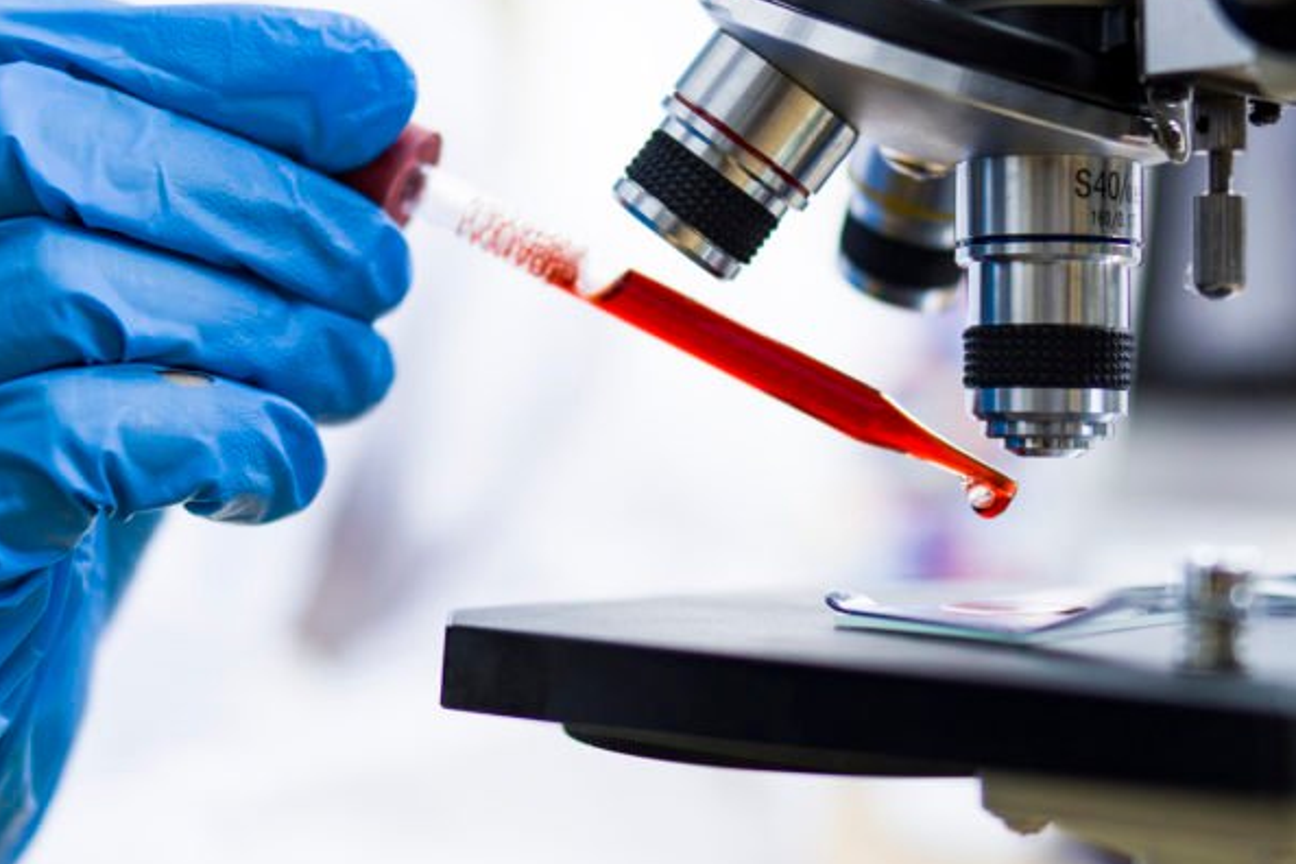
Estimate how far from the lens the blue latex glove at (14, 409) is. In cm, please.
32.2 cm.
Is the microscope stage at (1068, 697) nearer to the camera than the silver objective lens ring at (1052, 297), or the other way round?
The microscope stage.
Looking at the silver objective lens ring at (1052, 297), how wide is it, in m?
0.020 m.
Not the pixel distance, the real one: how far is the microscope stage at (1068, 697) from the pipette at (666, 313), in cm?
9.5 cm.
